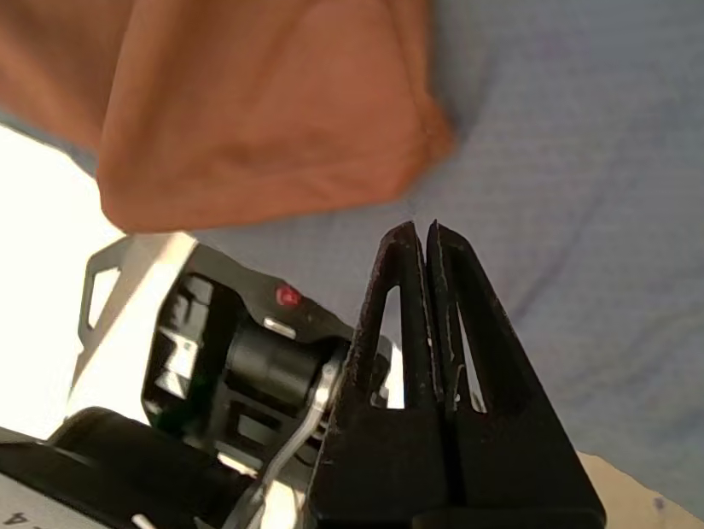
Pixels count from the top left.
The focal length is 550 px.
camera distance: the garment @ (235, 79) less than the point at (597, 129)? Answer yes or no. No.
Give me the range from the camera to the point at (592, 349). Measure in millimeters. Roughly 252 millimeters.
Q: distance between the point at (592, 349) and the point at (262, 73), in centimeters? Roughly 20 centimeters.
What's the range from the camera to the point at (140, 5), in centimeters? Roughly 23 centimeters.
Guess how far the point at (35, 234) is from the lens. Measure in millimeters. Roughly 1132 millimeters.
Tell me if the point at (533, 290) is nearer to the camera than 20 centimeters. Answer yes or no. No.
